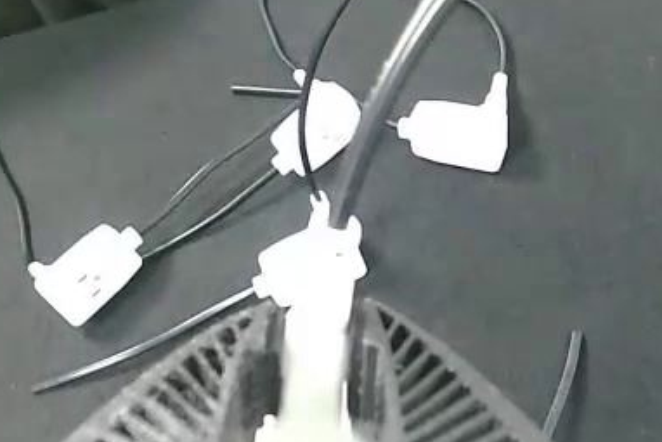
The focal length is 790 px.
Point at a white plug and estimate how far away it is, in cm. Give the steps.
Pixel: (465, 136)
Endpoints: (399, 123), (506, 123)
Apparent span = 506 - 399 = 107 px
True span ≈ 5.7 cm
Distance from the camera = focal length · true span / apparent span = 790 · 5.7 / 107 = 42.1 cm
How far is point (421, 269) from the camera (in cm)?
38.1
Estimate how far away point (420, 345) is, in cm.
11.4
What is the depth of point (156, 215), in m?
0.44
